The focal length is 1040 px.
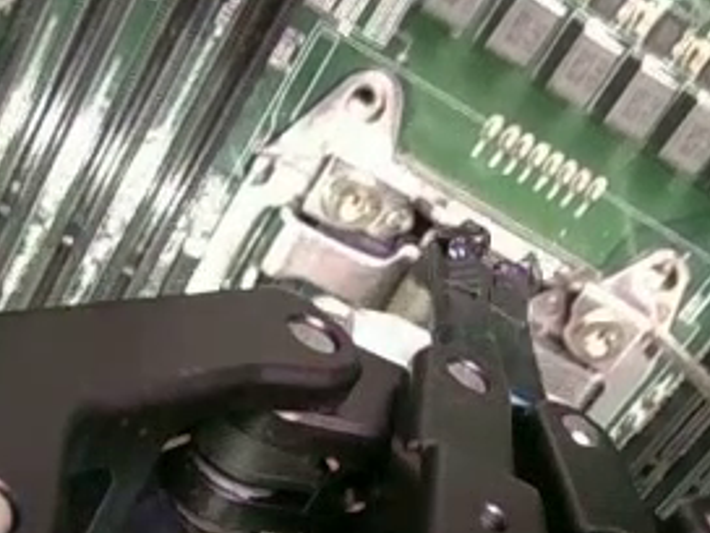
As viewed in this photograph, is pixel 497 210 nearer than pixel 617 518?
No

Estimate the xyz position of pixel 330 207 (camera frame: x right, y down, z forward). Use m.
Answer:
(-0.004, -0.009, 0.157)

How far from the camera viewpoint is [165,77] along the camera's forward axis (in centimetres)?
15.2

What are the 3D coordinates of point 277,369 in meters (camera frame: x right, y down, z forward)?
(-0.008, 0.011, 0.107)

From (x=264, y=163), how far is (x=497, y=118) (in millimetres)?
35

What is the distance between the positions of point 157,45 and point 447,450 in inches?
3.10

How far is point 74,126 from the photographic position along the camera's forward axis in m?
0.155

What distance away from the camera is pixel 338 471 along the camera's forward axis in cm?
11.4

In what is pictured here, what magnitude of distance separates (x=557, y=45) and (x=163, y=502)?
0.273 ft

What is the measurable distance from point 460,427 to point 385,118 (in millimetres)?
59

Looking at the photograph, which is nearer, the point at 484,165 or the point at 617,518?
the point at 617,518

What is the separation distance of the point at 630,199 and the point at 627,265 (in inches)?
0.43

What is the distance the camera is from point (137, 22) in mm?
149

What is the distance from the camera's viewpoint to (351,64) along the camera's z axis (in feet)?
0.503

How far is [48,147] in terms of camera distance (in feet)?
0.511

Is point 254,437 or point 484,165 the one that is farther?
point 484,165

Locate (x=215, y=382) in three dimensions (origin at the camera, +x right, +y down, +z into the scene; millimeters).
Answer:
(-13, 11, 100)

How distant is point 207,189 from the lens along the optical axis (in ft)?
0.524

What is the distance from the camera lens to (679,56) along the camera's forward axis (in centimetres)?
15.3

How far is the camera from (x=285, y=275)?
0.162 metres
